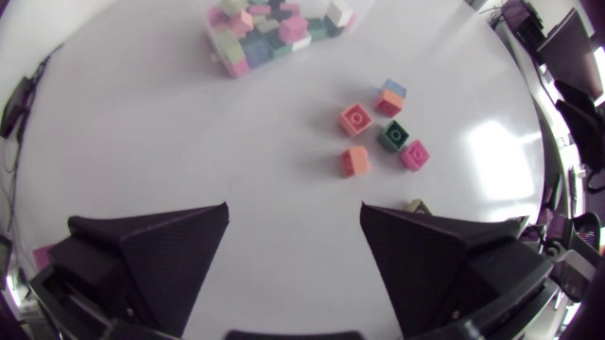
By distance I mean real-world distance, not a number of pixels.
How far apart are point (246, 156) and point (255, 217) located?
0.243ft

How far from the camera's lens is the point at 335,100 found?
0.282 m

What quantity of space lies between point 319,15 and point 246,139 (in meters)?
0.184

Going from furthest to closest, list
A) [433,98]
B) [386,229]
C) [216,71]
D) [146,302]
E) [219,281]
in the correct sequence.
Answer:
[433,98] > [216,71] > [219,281] > [386,229] > [146,302]

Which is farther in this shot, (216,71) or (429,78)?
(429,78)

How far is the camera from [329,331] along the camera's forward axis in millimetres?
207

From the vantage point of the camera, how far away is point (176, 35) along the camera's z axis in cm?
29.1

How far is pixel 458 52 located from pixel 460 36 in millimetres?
96

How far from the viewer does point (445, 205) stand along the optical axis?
262mm

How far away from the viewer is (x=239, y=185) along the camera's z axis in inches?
9.65

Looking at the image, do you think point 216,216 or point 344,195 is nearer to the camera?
point 216,216

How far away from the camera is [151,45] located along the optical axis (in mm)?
283

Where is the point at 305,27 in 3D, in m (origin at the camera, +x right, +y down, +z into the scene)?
(0.016, -0.166, 0.247)

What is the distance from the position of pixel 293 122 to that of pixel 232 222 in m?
0.144

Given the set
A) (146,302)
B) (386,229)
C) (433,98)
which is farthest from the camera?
(433,98)

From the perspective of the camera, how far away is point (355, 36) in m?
0.318

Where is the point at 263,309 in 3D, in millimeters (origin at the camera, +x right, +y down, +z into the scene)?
(-37, 190, 210)

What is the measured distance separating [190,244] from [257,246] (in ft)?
0.583

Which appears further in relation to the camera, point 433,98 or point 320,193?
point 433,98

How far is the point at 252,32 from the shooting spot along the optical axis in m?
0.202

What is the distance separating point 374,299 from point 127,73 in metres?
0.518

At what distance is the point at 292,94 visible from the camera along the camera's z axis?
0.913ft

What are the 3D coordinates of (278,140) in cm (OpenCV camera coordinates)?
(-1.9, -1.7, 26.2)
